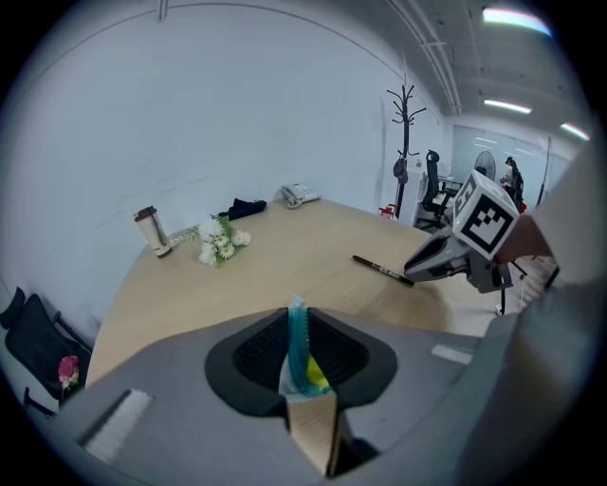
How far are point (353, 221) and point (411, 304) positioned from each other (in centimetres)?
35.9

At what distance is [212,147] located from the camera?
55.8 centimetres

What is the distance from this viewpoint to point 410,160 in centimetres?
144.9

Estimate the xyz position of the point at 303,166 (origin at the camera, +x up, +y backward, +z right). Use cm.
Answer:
(48.7, -87.0, 1.4)

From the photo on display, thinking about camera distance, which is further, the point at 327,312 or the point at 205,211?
the point at 205,211

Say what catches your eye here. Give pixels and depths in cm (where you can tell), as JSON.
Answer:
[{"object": "pencil pouch", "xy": [301, 364]}, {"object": "black pen", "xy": [382, 271], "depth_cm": 27.9}]

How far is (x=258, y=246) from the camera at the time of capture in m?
0.421

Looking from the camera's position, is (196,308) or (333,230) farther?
(333,230)

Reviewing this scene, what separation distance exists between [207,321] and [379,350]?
28.3 cm

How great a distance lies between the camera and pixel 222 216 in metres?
0.659

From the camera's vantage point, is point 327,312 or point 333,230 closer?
point 327,312

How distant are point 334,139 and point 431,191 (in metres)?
1.646

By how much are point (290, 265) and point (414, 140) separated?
253.4cm

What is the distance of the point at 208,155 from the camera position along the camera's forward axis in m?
0.561

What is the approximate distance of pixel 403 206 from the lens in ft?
5.485

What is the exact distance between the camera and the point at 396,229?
43.1 cm

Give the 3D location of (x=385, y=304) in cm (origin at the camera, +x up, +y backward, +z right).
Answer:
(-11.0, -21.6, 14.6)

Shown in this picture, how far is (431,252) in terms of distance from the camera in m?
0.210
